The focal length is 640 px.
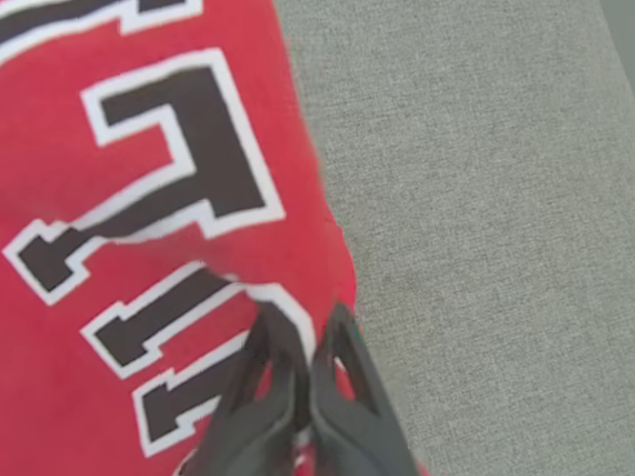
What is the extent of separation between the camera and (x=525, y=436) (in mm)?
267

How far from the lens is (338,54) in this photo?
0.278 metres

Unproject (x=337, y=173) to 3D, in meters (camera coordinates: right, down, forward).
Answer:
(0.008, -0.027, 0.264)

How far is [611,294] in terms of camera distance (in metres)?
0.294

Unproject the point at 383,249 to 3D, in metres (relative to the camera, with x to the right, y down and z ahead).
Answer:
(0.027, 0.005, 0.262)

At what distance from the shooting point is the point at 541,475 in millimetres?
266

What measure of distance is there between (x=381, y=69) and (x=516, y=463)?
7.04 inches

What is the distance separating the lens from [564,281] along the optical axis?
0.940 feet

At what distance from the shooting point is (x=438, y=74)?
287 mm

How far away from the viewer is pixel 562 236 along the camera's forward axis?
0.953ft

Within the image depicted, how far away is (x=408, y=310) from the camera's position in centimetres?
26.0

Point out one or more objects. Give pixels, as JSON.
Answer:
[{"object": "garment", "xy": [14, 303]}]

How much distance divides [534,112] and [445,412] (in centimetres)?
14.5

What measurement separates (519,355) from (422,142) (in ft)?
0.333

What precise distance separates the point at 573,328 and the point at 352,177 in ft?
0.398
